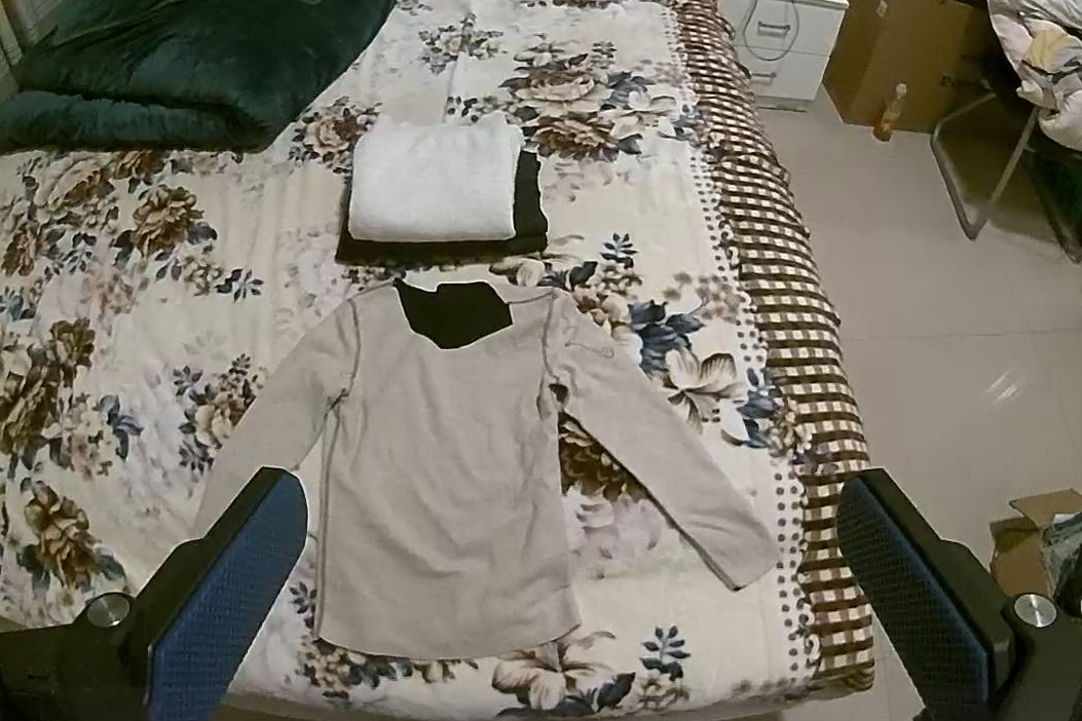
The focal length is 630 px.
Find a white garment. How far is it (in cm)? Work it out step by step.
Pixel: (424, 184)
Edges: (352, 177), (514, 177)
Size in pixels = 514 - 352 = 162 px
True size ≈ 22.5 cm
Depth = focal length · true size / size in pixels = 630 · 22.5 / 162 = 87.5 cm
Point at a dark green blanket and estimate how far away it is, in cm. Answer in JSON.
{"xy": [208, 31], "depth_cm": 97.1}
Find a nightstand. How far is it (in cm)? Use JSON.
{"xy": [784, 31], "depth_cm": 163.4}
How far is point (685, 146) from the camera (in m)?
1.045
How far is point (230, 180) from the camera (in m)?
0.949
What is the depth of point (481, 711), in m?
0.558
